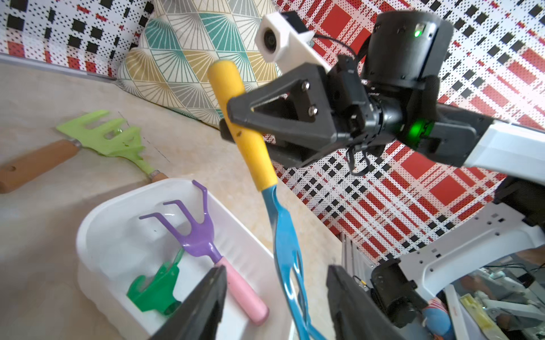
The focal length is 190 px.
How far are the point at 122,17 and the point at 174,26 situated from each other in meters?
0.130

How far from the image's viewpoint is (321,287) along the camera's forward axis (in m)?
0.429

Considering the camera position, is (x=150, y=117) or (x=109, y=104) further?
(x=150, y=117)

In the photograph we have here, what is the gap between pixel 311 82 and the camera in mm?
154

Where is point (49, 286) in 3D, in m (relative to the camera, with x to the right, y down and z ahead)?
(-0.208, 0.102, 0.176)

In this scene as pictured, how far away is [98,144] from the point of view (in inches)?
11.20

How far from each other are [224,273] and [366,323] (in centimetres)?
6.7

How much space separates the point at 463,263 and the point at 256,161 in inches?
15.98

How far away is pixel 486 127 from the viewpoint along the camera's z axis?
0.679ft

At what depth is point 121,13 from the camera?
43.2 cm

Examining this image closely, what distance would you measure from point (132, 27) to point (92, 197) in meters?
0.433

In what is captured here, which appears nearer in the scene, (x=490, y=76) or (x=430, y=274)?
(x=430, y=274)

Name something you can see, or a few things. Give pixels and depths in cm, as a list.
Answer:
- storage box (97, 217): 18.1 cm
- green rake (156, 288): 21.2 cm
- blue rake (250, 138): 14.2 cm

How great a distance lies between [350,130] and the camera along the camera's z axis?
15.5 cm

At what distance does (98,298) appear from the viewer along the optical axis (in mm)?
169

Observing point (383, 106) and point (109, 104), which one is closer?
point (383, 106)

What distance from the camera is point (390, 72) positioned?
191 mm

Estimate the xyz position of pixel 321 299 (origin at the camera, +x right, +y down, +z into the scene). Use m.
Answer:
(0.098, 0.260, 0.405)
